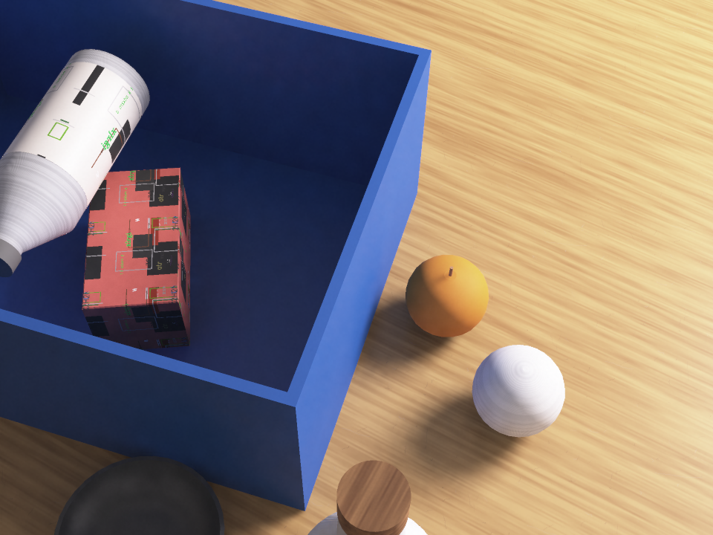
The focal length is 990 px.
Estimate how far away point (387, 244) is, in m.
0.76
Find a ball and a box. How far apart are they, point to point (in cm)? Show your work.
Ball: at (518, 391), depth ≈ 69.0 cm
Box: at (139, 260), depth ≈ 73.9 cm
Gap across the image ≈ 29.0 cm
Depth gap = 73.9 − 69.0 = 4.9 cm
Distance = √(gap across the image² + depth gap²) = √(29.0² + 4.9²) = 29.4 cm
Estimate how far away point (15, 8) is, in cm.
81.6
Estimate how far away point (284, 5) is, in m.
0.99
